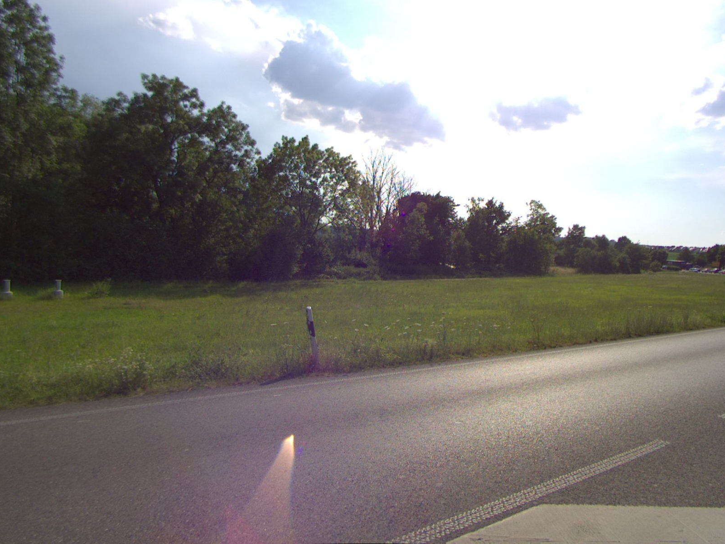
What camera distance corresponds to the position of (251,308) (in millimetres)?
19593

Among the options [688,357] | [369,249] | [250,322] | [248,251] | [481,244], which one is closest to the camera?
[688,357]

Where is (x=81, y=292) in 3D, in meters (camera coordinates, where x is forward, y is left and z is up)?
(22.43, 13.93, -0.97)

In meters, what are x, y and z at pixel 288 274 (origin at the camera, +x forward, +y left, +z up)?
(41.35, 6.83, -0.19)

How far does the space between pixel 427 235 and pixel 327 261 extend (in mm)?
14311

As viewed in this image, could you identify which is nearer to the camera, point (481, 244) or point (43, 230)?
point (43, 230)

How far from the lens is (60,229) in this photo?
29674 millimetres

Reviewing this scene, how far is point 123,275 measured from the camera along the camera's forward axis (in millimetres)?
30804

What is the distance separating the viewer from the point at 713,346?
9.83 meters

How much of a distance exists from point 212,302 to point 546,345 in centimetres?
1654

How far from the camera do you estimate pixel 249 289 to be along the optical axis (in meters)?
28.5

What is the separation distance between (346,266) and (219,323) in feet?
112

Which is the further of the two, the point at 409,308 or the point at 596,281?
the point at 596,281

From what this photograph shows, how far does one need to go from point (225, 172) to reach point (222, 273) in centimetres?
1414

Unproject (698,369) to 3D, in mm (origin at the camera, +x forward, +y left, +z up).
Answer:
(7351, -5626, -1569)

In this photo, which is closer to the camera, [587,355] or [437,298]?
[587,355]

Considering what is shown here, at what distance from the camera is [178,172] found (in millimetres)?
34137

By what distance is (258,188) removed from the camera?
47968 millimetres

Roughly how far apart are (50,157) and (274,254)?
19.2m

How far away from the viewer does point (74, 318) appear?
1384 centimetres

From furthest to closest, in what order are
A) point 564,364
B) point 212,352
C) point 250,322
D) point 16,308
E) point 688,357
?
point 16,308
point 250,322
point 212,352
point 688,357
point 564,364

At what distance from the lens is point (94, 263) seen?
101 ft

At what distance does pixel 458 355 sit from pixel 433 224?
54.6m
